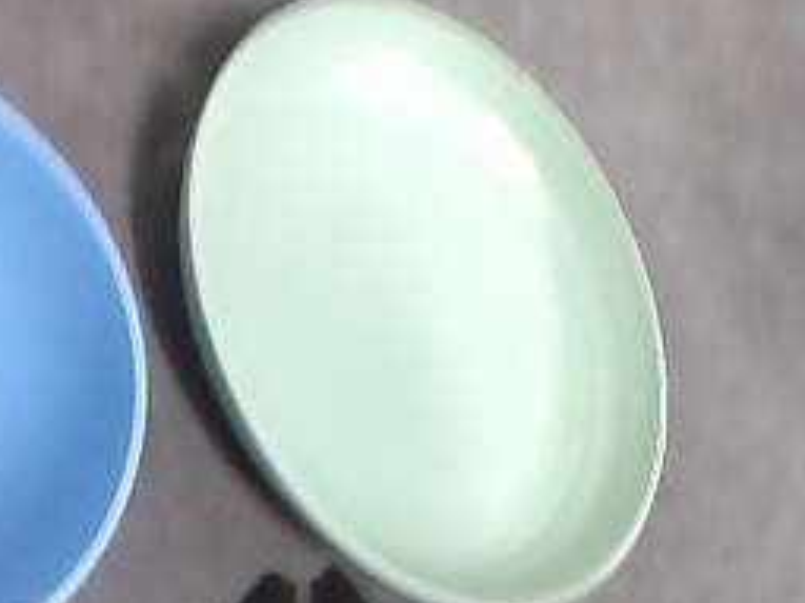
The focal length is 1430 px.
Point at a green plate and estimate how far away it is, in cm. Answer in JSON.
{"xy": [411, 254], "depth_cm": 46.6}
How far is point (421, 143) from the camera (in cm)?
48.4
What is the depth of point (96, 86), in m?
0.411
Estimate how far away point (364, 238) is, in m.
0.454
